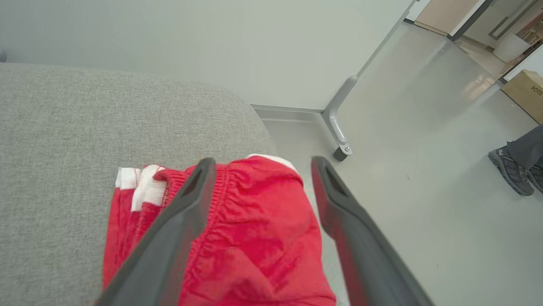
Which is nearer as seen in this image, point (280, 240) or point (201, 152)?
point (280, 240)

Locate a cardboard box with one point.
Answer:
(533,96)

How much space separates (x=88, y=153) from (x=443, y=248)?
3.600 ft

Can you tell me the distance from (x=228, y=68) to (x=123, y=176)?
0.537 metres

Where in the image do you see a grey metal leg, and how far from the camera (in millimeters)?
(337, 131), 954 millimeters

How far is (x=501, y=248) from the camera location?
3.321 feet

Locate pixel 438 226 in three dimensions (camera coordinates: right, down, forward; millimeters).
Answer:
(635, 279, 970)

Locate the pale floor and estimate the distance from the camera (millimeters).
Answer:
(431, 190), 1085 millimeters

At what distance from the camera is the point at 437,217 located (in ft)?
3.277

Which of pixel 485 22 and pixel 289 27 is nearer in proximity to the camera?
pixel 289 27

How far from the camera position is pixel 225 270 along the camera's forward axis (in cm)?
14.6

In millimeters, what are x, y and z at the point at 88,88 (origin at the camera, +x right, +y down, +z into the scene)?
(-195, -69, 239)

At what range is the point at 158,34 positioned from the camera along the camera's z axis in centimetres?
52.2

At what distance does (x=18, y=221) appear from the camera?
5.71 inches

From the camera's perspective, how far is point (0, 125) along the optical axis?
17.5 centimetres

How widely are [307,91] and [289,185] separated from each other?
26.11 inches

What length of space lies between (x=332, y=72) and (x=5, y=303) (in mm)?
831

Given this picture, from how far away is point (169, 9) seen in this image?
1.609 feet

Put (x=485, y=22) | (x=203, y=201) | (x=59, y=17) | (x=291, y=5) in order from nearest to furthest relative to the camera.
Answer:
(x=203, y=201) < (x=59, y=17) < (x=291, y=5) < (x=485, y=22)

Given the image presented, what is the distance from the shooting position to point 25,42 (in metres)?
0.436
